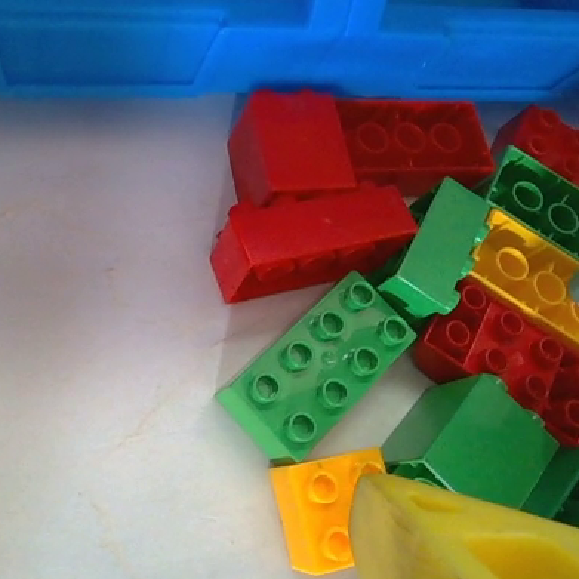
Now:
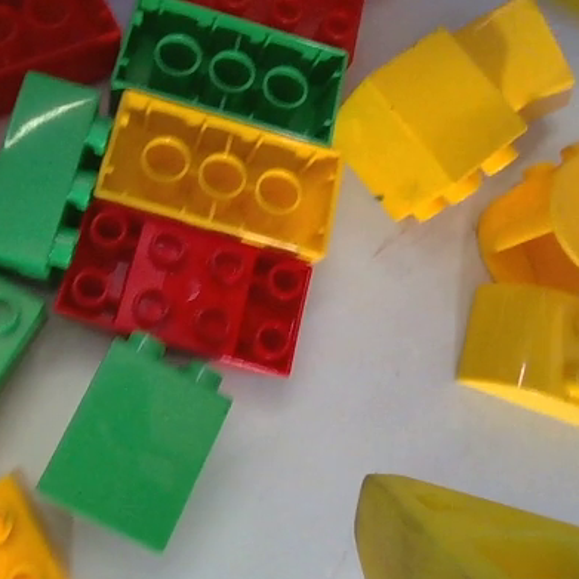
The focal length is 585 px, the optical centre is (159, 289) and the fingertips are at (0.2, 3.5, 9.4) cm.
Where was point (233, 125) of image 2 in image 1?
[565, 255]
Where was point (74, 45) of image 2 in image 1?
[465, 168]
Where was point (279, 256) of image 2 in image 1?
out of view
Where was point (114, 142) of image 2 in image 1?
[483, 241]
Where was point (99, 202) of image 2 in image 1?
[470, 278]
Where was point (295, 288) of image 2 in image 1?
out of view
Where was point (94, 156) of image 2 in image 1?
[475, 246]
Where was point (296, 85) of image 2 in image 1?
out of view
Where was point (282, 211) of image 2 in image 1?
out of view
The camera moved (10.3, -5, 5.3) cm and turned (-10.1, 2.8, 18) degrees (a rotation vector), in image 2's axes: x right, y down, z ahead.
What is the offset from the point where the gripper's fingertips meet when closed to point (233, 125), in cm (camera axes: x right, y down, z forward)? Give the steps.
Same point in image 1: (565, 255)
Lens distortion: small
Without the rotation = (565, 255) rotated by (10.1, -2.8, -18) degrees = (495, 31)
Parallax in x = 495 - 233 = 262 px
Pixels from centre = 495 - 159 = 336 px
Depth = (focal length * move right - pixels from centre * move ahead) / parallax = (585 * 10.3 - 336 * 5.3) / 262 = (6025.5 - 1780.8) / 262 = 4244.7 / 262 = 16.2 cm
Right of the camera = (x - centre x) * depth / focal length = (233 - 159) * 16.2 / 585 = 2.0 cm
Down from the camera = (y - centre y) * depth / focal length = (125 - 289) * 16.2 / 585 = -4.5 cm
From the fingertips = (right, down, depth) - fingertips = (2.0, -4.5, 16.2) - (0.2, 3.5, 9.4) = (1.8, -8.0, 6.8) cm
Between the fingers? no
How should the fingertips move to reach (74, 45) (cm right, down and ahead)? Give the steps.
Same point in image 1: (465, 168)
Lens distortion: small
Without the rotation = (465, 168) rotated by (10.1, -2.8, -18) degrees = (379, -30)
Parallax in x = 379 - 74 = 305 px
Pixels from centre = 379 - 159 = 220 px
Depth = (focal length * move right - pixels from centre * move ahead) / parallax = (585 * 10.3 - 220 * 5.3) / 305 = (6025.5 - 1166) / 305 = 4859.5 / 305 = 15.9 cm
Right of the camera = (x - centre x) * depth / focal length = (74 - 159) * 15.9 / 585 = -2.3 cm
Down from the camera = (y - centre y) * depth / focal length = (45 - 289) * 15.9 / 585 = -6.6 cm
From the fingertips = (right, down, depth) - fingertips = (-2.3, -6.6, 15.9) - (0.2, 3.5, 9.4) = (-2.5, -10.1, 6.5) cm
Between the fingers? no
